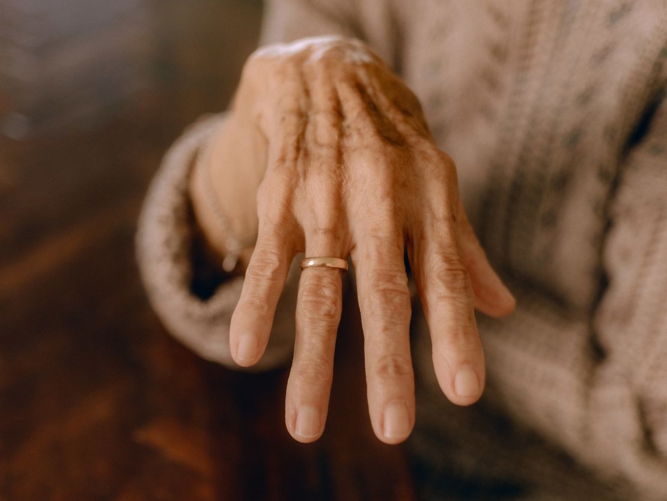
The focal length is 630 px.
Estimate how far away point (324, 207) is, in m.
0.248
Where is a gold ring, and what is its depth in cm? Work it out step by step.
Pixel: (324, 263)
Opposite edges: (301, 261), (347, 264)
Apparent size = sqrt((347 - 301)^2 + (264 - 261)^2) = 46 px
Actual size: about 1.8 cm
Depth = focal length * actual size / apparent size = 630 * 1.8 / 46 = 24.7 cm
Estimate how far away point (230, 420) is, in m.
0.328
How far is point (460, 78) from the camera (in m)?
0.358
